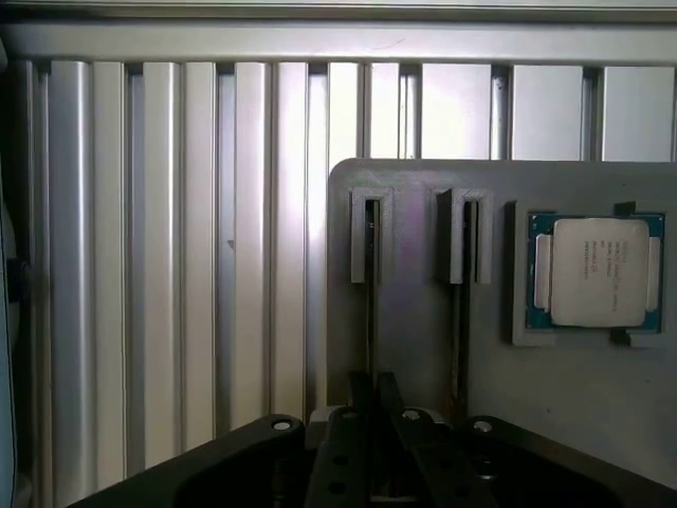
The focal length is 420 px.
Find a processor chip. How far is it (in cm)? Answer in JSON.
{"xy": [600, 254], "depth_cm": 15.9}
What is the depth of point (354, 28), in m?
0.181
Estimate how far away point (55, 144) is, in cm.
18.3
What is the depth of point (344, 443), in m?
0.093
